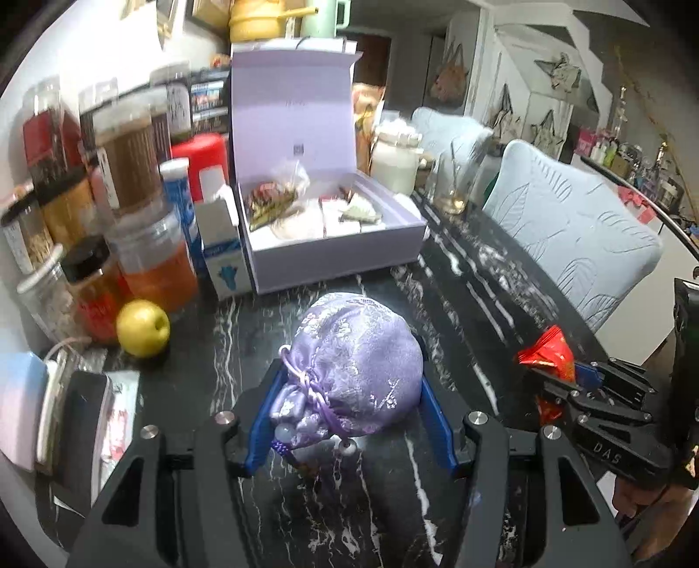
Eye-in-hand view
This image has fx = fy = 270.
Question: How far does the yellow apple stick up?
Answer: 5.0 cm

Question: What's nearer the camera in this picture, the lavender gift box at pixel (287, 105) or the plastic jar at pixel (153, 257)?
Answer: the plastic jar

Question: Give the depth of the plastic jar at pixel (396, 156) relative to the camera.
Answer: 44.4 cm

